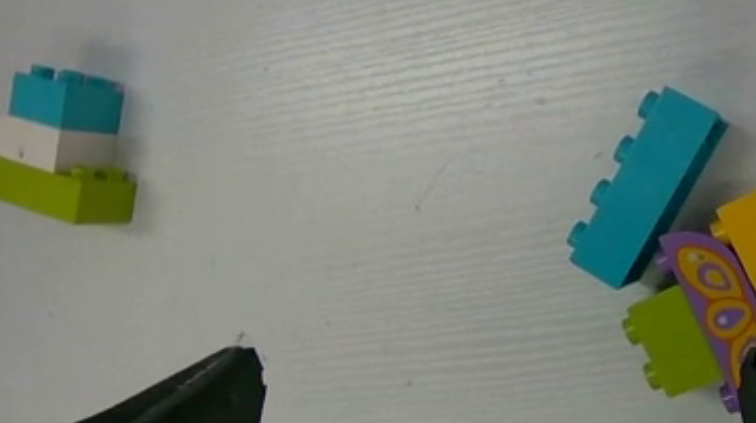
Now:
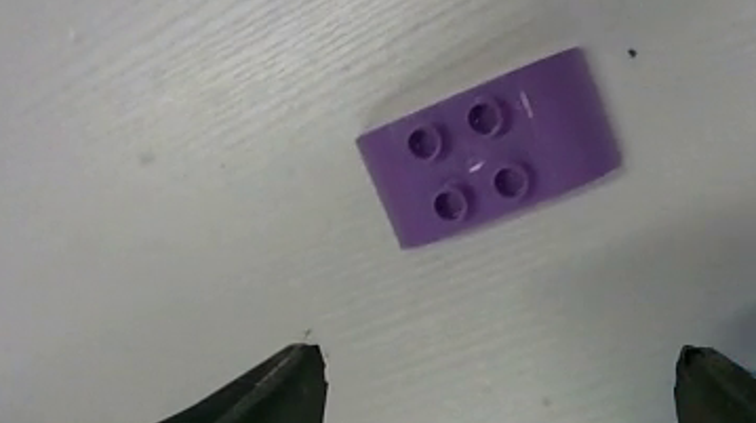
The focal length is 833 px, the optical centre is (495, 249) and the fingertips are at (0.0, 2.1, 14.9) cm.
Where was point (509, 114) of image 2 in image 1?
out of view
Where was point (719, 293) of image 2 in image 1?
[685, 41]
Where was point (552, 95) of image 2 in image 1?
out of view
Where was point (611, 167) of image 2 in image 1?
out of view
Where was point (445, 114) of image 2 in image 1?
out of view
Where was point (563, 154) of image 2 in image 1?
out of view
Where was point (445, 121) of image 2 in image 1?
out of view
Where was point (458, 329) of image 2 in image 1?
[494, 29]
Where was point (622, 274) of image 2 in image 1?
[620, 10]
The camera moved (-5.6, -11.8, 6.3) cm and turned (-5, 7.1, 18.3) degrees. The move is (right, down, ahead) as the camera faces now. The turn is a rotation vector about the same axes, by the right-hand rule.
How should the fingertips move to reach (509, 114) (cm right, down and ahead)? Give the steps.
In image 1: out of view, so can't triangulate
Depth by eye ≈ 19.3 cm
Right of the camera = (x - centre x) * depth / focal length = (509 - 495) * 19.3 / 833 = 0.3 cm
Down from the camera = (y - centre y) * depth / focal length = (114 - 249) * 19.3 / 833 = -3.1 cm
Offset = (right, down, depth) - fingertips = (0.3, -3.1, 19.3) - (0.0, 2.1, 14.9) = (0.3, -5.2, 4.4) cm
Between the fingers? no
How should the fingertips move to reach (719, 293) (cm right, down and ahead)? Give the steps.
In image 1: (685, 41)
Lens distortion: small
Corrected for the turn = (685, 41) rotated by (5, -7.1, -18.3) degrees = (497, -67)
Parallax in y = -67 - 293 = -360 px
Pixels from centre = -67 - 249 = -316 px
Depth = (focal length * move down - pixels from centre * move ahead) / parallax = (833 * (-11.8) - (-316) * 6.3) / (-360) = (-9829.4 - (-1990.8)) / (-360) = -7838.6 / (-360) = 21.8 cm
Right of the camera = (x - centre x) * depth / focal length = (719 - 495) * 21.8 / 833 = 5.9 cm
Down from the camera = (y - centre y) * depth / focal length = (293 - 249) * 21.8 / 833 = 1.2 cm
Offset = (right, down, depth) - fingertips = (5.9, 1.2, 21.8) - (0.0, 2.1, 14.9) = (5.9, -0.9, 6.9) cm
Between the fingers? no
